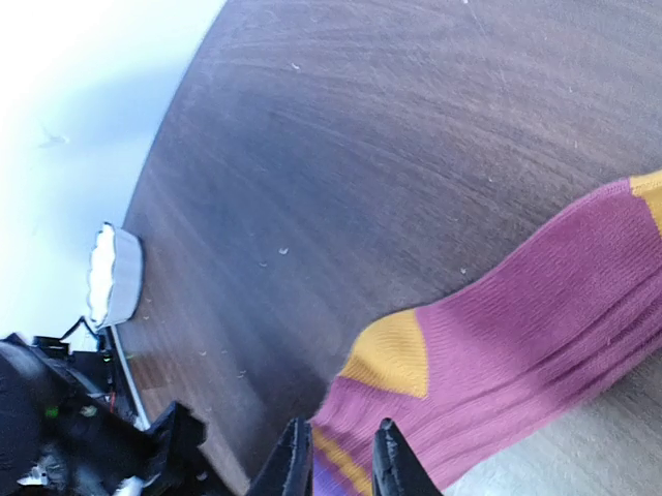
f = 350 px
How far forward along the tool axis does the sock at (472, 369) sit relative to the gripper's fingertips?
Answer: 42 mm
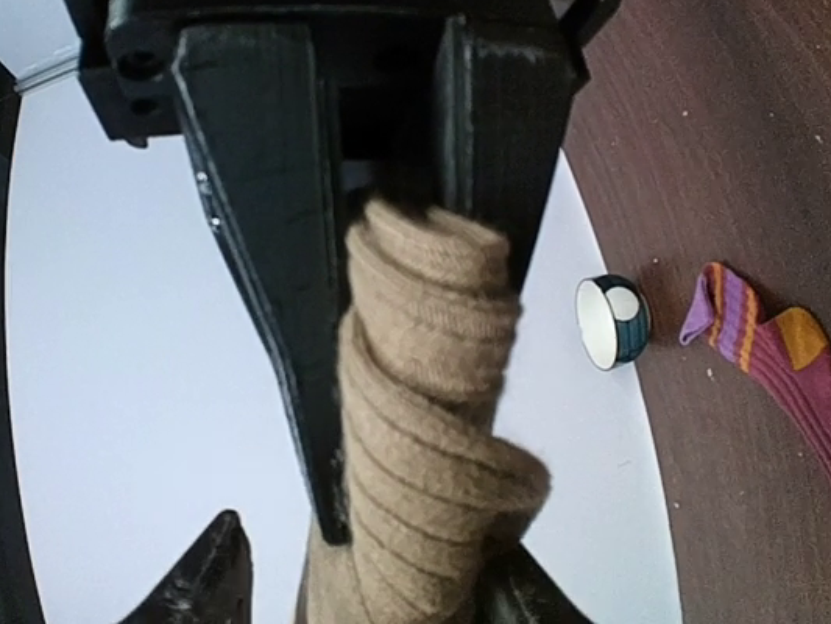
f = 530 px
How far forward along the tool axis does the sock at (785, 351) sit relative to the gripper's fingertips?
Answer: 189 mm
